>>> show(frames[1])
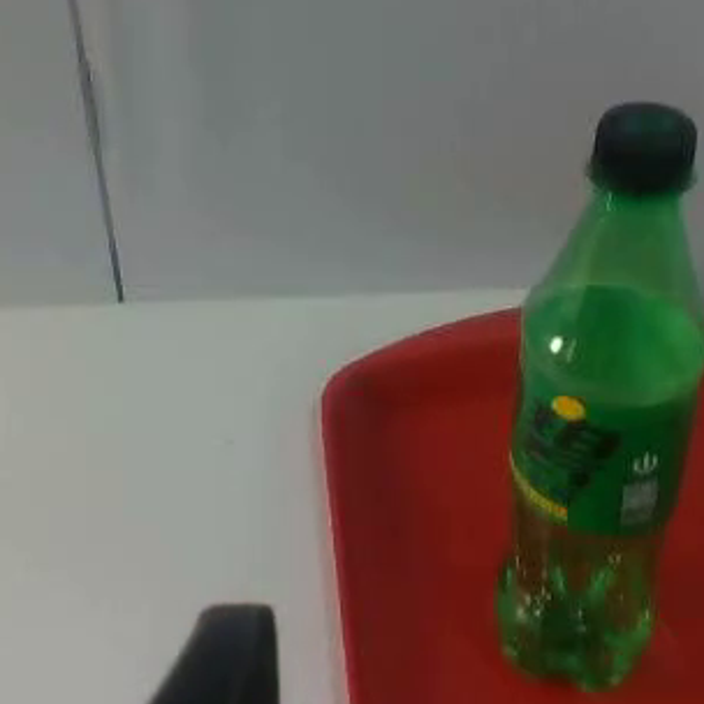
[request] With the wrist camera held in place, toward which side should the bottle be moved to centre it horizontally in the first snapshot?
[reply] Left.
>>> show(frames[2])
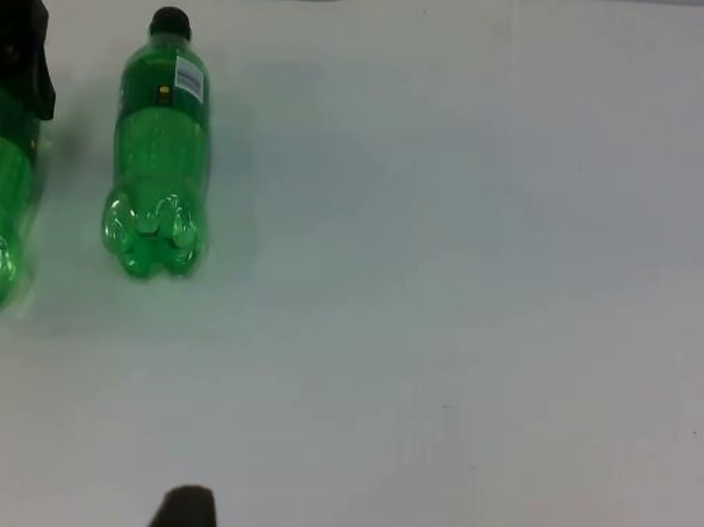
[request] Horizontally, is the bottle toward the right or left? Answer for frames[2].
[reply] Left.
